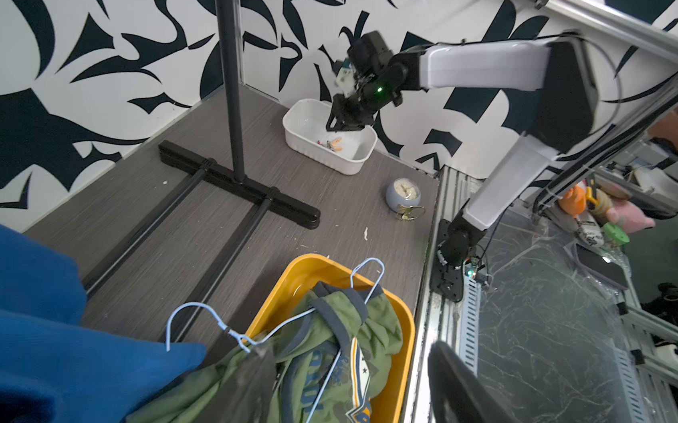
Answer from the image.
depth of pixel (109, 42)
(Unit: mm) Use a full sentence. The camera is separated from pixel (109, 42) by 506mm.
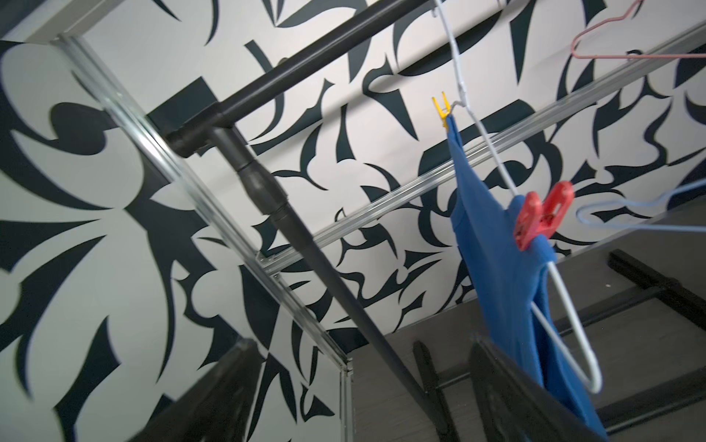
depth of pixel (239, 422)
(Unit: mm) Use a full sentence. The camera is separated from pixel (239, 422) by 87mm.
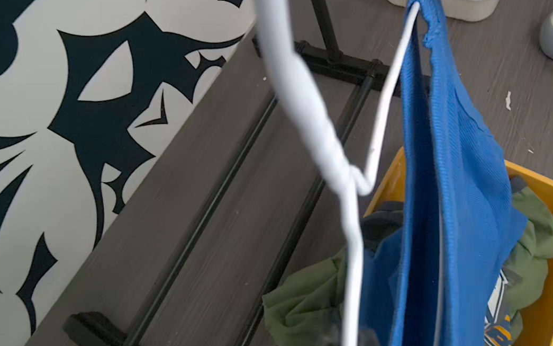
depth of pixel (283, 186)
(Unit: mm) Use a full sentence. The camera is separated from pixel (283, 186) by 610mm.
